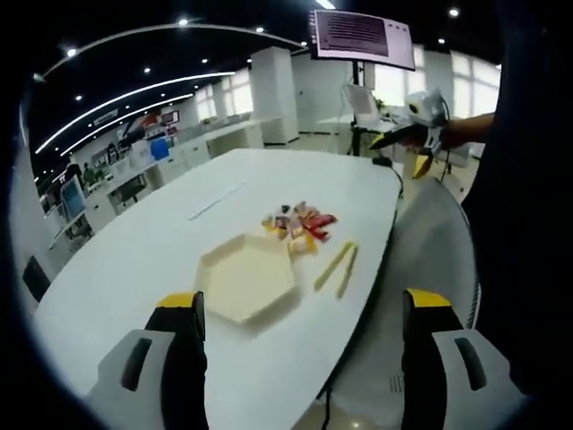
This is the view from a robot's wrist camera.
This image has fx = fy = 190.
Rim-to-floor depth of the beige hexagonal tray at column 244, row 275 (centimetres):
2.5
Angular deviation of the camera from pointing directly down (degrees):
56
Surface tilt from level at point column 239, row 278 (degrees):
1
